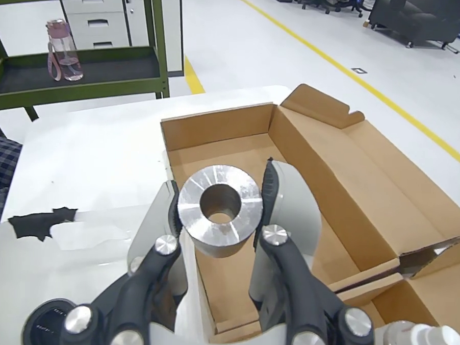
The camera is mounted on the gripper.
[request] For my lab report, what is the width of the silver metal cylinder?
[A] 4 cm [B] 7 cm [C] 2 cm
[reply] [A]
